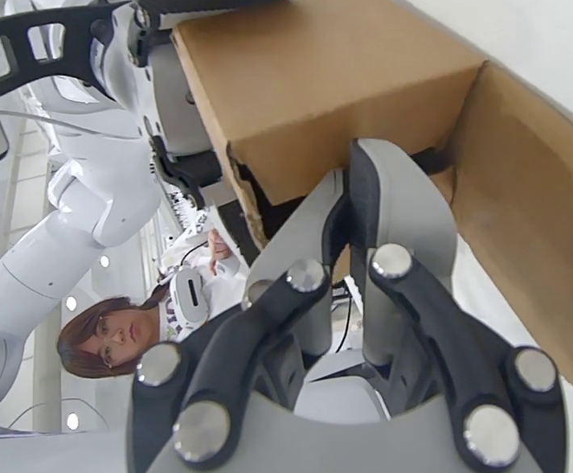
What's the z-distance of the spot at pixel (317, 150) from the camera (mm)? No need to be exact. -> 112 millimeters.
Range to the spot at pixel (46, 282) (mm)? No need to be exact. -> 531 millimeters.
whats closer to the camera the spot at pixel (417, 348) or the spot at pixel (473, 11) -> The spot at pixel (417, 348).
Depth-wise, the spot at pixel (105, 342) or the spot at pixel (534, 177): which comes first? -> The spot at pixel (534, 177).
What's the distance to the spot at pixel (438, 340) from the camera position (mm)? No need to be exact. -> 68 millimeters.
